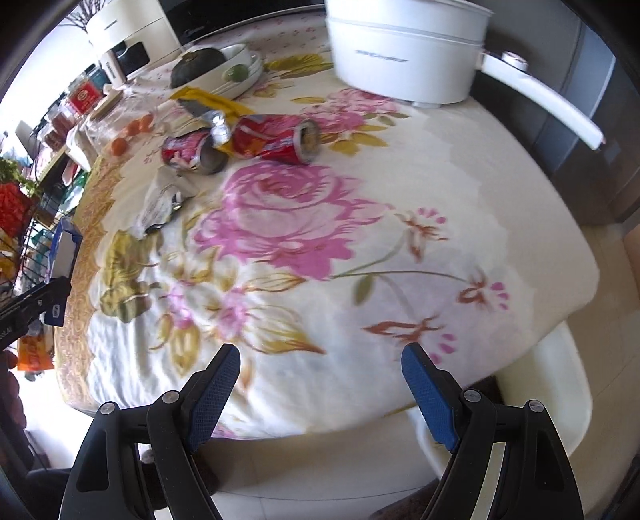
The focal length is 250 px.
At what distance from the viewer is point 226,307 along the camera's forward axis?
0.630ft

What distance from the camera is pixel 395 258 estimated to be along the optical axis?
0.184 meters

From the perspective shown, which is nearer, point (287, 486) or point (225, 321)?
point (225, 321)

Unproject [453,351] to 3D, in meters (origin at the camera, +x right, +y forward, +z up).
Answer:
(0.094, 0.154, -0.050)

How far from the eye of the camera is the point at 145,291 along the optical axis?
0.691 feet

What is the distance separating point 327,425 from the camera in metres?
0.149

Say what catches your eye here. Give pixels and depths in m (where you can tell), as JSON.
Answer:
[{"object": "white electric pot", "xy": [404, 48]}, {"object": "cans", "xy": [192, 152], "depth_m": 0.211}, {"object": "crumpled white wrapper", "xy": [162, 200], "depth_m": 0.224}]

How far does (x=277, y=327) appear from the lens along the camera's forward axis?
0.177 meters

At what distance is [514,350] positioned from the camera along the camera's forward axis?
145 mm

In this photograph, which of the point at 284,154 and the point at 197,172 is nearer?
the point at 284,154

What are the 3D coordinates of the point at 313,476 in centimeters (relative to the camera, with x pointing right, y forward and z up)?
(-1.7, 38.7, -39.8)

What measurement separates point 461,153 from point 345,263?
19.2 cm

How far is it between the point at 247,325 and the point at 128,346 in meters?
0.148

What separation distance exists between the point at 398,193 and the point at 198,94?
9.91 inches

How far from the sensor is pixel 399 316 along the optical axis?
16.8 cm

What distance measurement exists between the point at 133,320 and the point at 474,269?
1.069 ft

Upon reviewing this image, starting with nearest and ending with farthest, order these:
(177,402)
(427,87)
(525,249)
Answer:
(177,402)
(525,249)
(427,87)

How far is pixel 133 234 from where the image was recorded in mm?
240
